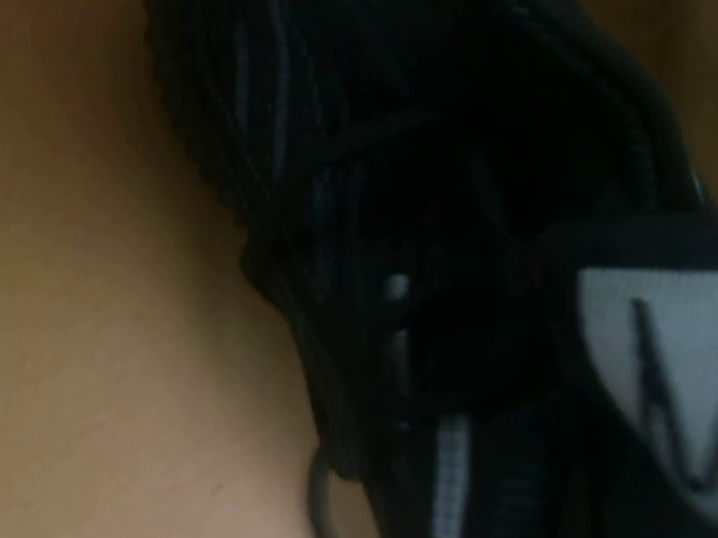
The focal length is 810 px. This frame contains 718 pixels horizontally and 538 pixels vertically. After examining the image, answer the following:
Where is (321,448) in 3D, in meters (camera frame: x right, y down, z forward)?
(-0.010, 0.046, 0.209)

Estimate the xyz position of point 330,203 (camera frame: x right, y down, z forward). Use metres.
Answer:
(-0.005, -0.012, 0.153)

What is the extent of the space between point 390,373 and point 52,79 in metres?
0.118

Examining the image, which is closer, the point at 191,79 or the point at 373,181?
the point at 373,181

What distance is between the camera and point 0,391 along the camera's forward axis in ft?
0.630

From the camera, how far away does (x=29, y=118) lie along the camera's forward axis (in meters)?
0.198

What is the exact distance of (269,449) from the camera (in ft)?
0.676

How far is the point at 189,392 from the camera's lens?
0.203 m

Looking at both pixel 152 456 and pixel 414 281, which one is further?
pixel 152 456

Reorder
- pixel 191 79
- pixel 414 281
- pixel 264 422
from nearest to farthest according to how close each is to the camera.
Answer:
pixel 414 281, pixel 191 79, pixel 264 422

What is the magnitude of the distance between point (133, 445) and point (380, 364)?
83mm

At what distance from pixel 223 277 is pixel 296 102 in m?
0.067

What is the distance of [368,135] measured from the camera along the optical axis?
5.85 inches

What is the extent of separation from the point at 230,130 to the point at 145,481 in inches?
3.59

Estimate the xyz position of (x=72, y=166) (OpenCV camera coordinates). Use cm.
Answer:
(-7.1, -2.5, 20.0)

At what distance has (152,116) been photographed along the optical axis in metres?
0.206

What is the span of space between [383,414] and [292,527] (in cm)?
7.4

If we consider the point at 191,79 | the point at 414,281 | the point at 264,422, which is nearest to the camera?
the point at 414,281

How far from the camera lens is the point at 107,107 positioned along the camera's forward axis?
0.667 feet

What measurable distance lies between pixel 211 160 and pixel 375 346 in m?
0.061

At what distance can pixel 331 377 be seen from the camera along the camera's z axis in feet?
0.514

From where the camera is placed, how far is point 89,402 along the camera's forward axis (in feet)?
0.645

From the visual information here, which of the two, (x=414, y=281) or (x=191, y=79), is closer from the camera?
(x=414, y=281)
